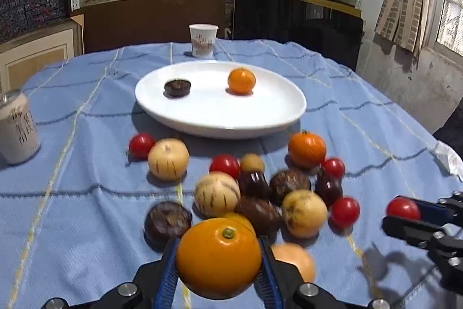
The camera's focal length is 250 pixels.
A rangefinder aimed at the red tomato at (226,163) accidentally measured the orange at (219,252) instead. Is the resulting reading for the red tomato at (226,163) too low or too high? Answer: too low
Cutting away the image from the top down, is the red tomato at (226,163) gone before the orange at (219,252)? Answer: yes
